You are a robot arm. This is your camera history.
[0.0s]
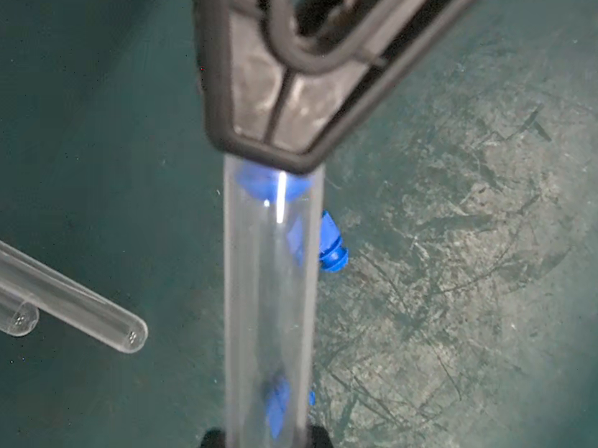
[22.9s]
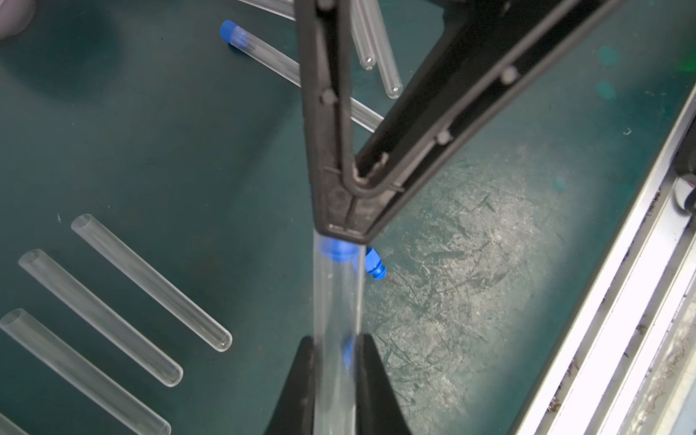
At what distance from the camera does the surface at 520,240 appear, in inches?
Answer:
Around 8.8 inches.
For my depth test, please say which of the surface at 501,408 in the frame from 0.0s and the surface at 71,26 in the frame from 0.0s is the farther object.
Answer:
Looks like the surface at 501,408 in the frame from 0.0s.
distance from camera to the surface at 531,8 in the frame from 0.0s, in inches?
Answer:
About 8.0 inches from the camera.
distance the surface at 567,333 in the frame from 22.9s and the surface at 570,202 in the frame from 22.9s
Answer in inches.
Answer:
About 3.7 inches, straight-line.
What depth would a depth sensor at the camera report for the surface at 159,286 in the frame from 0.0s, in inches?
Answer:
The camera is 7.4 inches from the surface at 159,286 in the frame from 0.0s.
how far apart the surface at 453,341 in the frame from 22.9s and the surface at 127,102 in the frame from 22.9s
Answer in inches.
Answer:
Best guess: 12.4 inches.
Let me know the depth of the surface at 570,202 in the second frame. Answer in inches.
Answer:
I'd estimate 8.9 inches.
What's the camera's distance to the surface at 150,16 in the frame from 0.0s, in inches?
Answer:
Estimated at 7.2 inches.
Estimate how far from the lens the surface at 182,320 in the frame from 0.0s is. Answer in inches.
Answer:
Around 7.5 inches.
